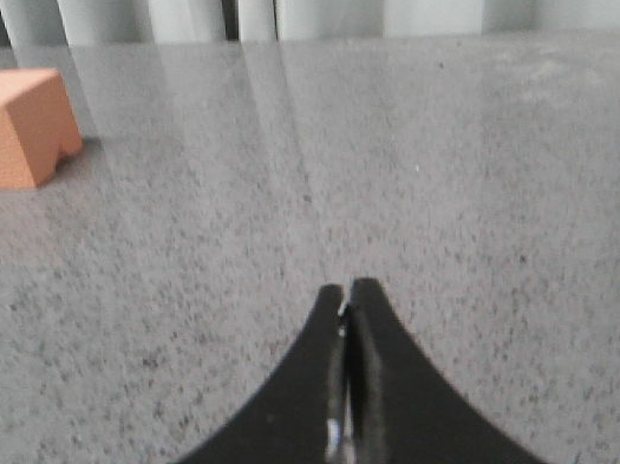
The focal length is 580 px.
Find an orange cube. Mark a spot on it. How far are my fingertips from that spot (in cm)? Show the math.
Where the fingertips would meet: pixel (361, 326), depth ≈ 11.7 cm
Orange cube: pixel (19, 128), depth ≈ 35.3 cm
Forward = object depth − fingertip depth = 35.3 − 11.7 = 23.6 cm
Right of the fingertips ≈ -20.0 cm
Down from the fingertips ≈ -5.5 cm
Distance = √(forward² + right² + down²) = √(23.6² + (-20.0)² + (-5.5)²) = 31.4 cm
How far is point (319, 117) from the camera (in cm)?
45.0
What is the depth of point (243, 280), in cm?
27.6
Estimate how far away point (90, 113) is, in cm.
48.8
